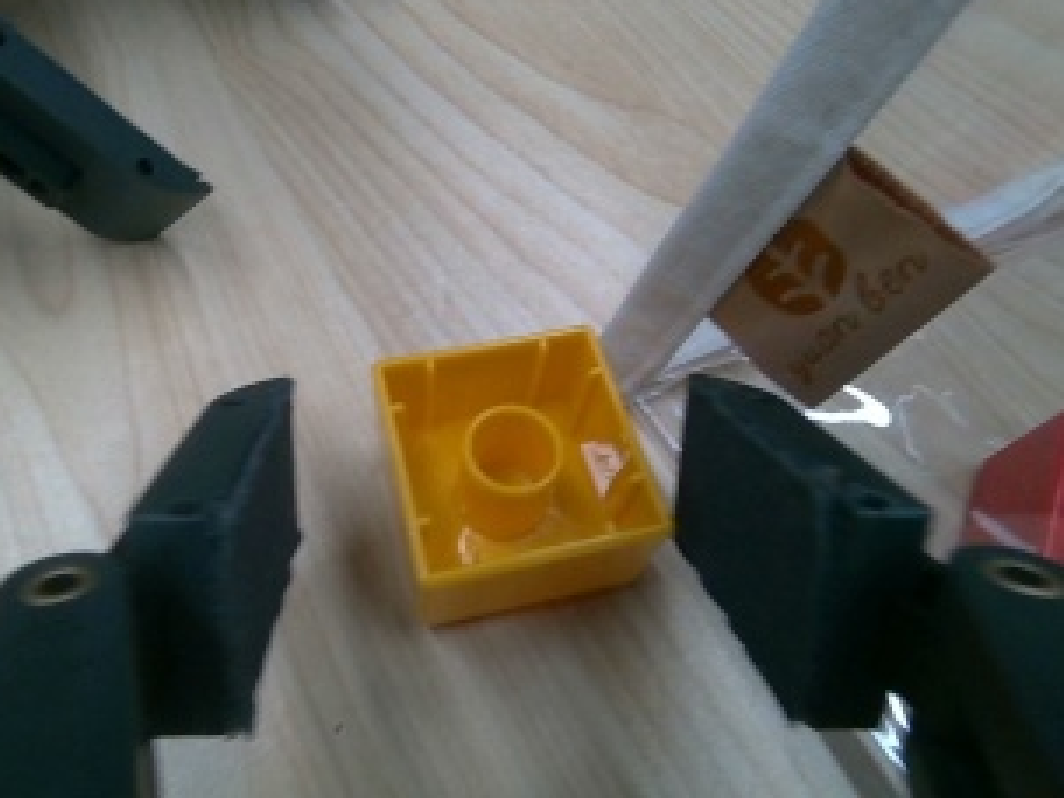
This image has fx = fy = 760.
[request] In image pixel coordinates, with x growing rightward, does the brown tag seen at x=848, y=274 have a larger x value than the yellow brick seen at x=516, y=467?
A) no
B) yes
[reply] B
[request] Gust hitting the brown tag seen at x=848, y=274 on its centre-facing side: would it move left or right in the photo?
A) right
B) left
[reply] A
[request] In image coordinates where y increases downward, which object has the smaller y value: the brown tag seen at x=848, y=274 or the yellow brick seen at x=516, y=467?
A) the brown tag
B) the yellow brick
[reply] A
